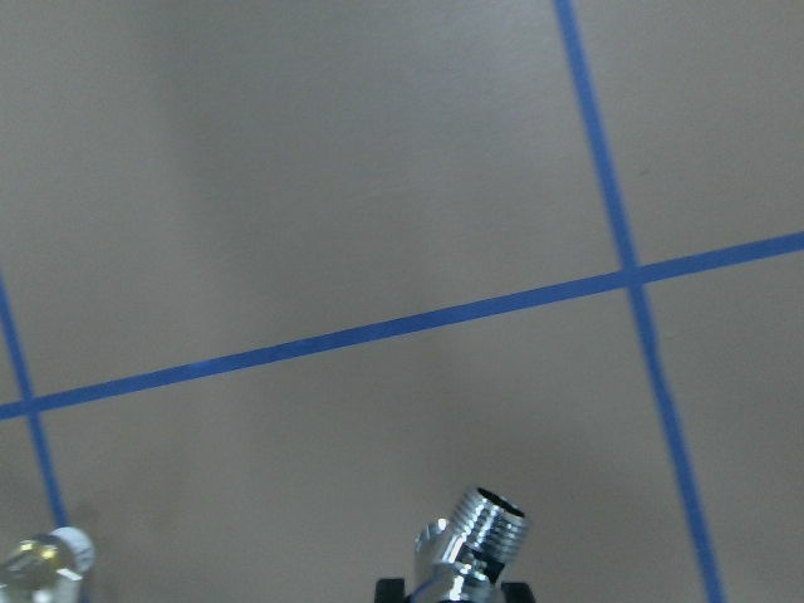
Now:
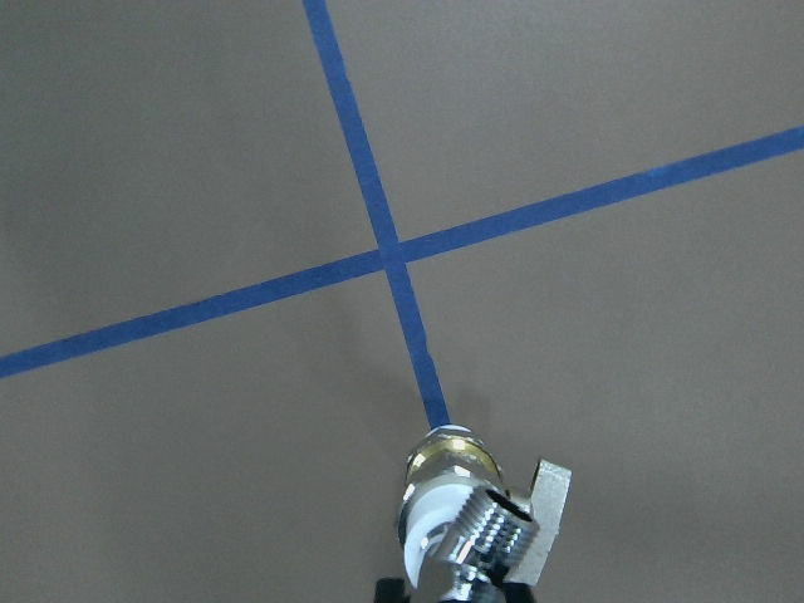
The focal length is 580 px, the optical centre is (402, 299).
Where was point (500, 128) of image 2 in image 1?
[119, 320]
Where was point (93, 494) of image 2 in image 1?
out of view
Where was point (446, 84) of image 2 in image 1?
[85, 287]
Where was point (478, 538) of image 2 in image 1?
moved
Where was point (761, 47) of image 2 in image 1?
[294, 274]
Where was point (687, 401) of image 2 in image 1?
[240, 524]
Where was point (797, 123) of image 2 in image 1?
[317, 331]
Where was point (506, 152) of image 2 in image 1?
[122, 337]
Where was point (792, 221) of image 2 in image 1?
[313, 401]
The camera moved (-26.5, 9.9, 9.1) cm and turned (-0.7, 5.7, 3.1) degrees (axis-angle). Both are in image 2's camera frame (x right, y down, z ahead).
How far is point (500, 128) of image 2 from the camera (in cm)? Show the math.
Same point in image 1: (119, 320)
Lens distortion: small
Without the rotation = (119, 320) rotated by (0.7, -5.7, -3.1) degrees = (45, 332)
Disparity in x = 45 - 500 = -455 px
Pixels from centre = 45 - 402 = -357 px
Depth = (focal length · move right - pixels from centre · move ahead) / disparity = (580 · (-26.5) - (-357) · 9.1) / (-455) = (-15370 - (-3248.7)) / (-455) = -12121.3 / (-455) = 26.6 cm
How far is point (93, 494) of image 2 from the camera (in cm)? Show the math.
Same point in image 1: out of view, so can't triangulate
Depth ≈ 28.4 cm
